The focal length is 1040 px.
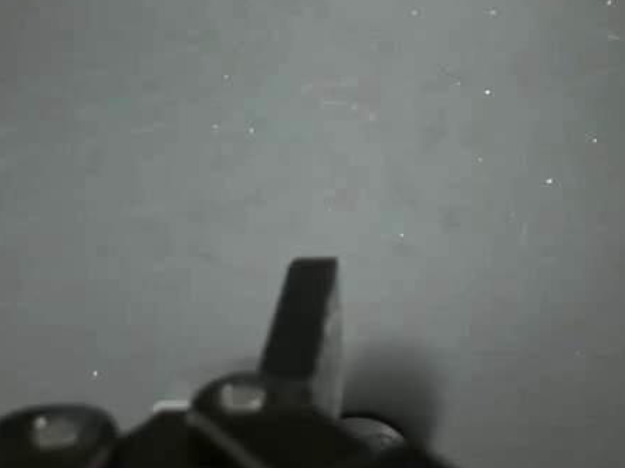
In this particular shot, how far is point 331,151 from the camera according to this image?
20.77 inches

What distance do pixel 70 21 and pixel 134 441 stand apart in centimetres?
43.0

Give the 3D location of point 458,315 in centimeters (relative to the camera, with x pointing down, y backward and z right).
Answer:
(4.4, -55.8, 7.9)

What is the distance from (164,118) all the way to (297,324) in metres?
0.410

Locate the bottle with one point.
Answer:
(374, 431)

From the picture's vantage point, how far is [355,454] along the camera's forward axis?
103mm

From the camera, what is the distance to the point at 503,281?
54.5cm

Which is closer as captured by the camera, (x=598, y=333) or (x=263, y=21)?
(x=263, y=21)

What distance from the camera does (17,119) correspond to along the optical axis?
0.549 m

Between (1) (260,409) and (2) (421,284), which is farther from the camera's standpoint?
(2) (421,284)

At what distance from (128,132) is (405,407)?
0.706 ft

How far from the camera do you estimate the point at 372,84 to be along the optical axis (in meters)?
0.507

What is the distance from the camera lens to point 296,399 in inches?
4.71

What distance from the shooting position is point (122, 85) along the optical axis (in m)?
0.530

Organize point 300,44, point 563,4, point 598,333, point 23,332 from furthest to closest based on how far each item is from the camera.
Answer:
point 23,332, point 598,333, point 300,44, point 563,4

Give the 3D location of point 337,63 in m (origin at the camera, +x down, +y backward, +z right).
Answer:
(-0.083, -0.506, 0.013)

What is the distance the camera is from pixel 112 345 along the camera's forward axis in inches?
23.82

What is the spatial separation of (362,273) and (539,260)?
93 mm
